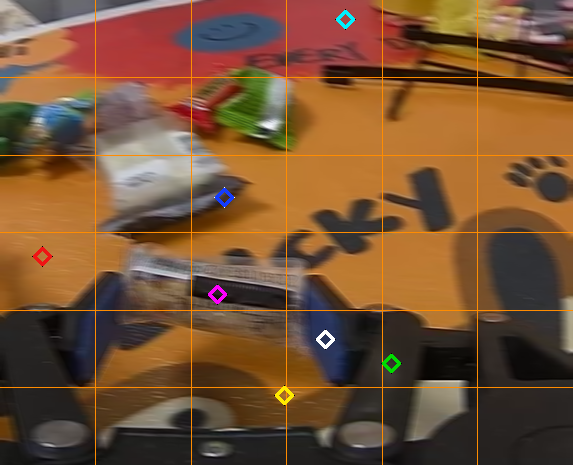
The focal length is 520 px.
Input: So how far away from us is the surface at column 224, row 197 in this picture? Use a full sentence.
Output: From the look of it, the surface at column 224, row 197 is 23.7 cm from the camera.
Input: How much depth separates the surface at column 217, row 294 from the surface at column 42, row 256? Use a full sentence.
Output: The front-to-back separation from the surface at column 217, row 294 back to the surface at column 42, row 256 is 9.1 cm.
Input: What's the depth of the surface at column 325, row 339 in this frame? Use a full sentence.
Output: The surface at column 325, row 339 lies at roughly 11.3 cm from the camera.
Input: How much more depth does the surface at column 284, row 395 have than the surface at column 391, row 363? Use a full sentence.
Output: The surface at column 284, row 395 is more remote from the camera than the surface at column 391, row 363 by 9.5 cm.
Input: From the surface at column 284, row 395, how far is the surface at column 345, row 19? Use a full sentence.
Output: The direct distance between the surface at column 284, row 395 and the surface at column 345, row 19 works out to 36.7 cm.
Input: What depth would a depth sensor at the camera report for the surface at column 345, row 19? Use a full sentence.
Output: The z-distance from the camera to the surface at column 345, row 19 is 44.3 cm.
